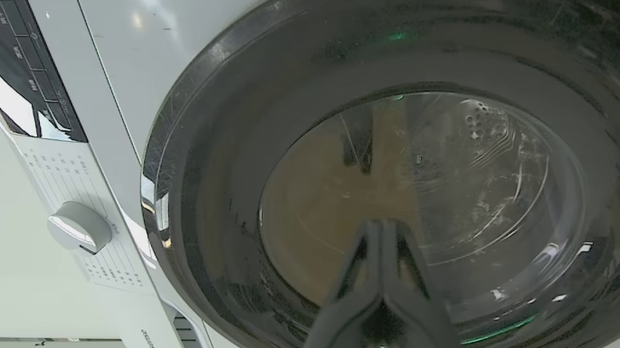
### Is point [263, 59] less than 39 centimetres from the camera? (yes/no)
Yes

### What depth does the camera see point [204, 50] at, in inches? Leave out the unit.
12.4

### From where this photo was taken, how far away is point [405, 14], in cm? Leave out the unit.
26.9

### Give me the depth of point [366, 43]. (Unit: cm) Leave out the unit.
28.2

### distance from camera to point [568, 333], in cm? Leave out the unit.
42.9

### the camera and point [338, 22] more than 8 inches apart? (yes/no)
Yes

